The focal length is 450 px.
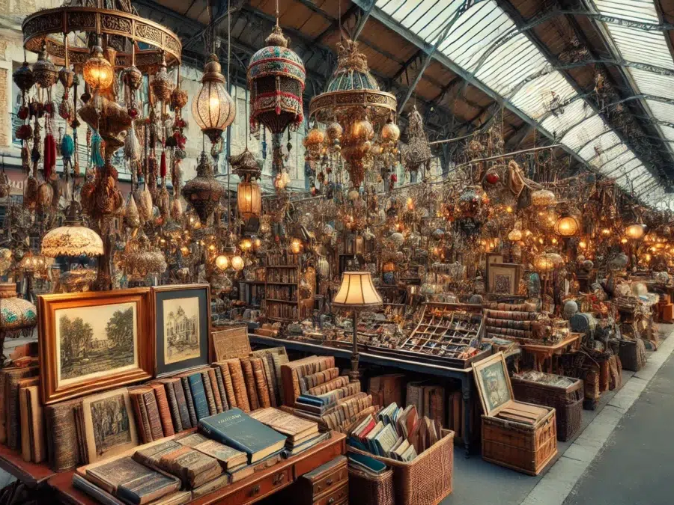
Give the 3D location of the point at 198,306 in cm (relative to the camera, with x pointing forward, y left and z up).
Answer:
(290, 89, -35)

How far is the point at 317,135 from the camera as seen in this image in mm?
4801

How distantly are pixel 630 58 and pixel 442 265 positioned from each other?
9.77 metres

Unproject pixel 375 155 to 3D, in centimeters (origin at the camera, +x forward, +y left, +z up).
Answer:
(550, -46, 117)

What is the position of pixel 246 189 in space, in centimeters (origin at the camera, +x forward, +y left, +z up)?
(474, 95, 66)

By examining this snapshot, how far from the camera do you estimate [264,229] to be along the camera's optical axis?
863cm

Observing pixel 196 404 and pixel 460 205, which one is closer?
pixel 196 404

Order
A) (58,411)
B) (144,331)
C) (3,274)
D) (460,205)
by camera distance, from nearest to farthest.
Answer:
(58,411) < (144,331) < (460,205) < (3,274)

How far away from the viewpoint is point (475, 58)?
13356 millimetres

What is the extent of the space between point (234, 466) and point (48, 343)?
1.08 m

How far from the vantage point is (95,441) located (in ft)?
7.34

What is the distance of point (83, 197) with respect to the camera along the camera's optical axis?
234cm

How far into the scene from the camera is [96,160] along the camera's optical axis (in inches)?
105

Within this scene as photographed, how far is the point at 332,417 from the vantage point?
2959mm

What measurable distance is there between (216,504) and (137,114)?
8.04ft

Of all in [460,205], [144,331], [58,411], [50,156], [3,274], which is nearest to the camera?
[58,411]

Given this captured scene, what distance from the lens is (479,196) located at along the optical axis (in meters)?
5.29

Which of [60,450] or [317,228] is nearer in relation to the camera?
[60,450]

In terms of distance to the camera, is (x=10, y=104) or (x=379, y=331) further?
(x=10, y=104)

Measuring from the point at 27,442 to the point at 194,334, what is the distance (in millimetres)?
996

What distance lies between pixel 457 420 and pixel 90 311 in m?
3.37

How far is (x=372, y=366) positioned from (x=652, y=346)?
6785 mm

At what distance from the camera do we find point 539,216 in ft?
22.9
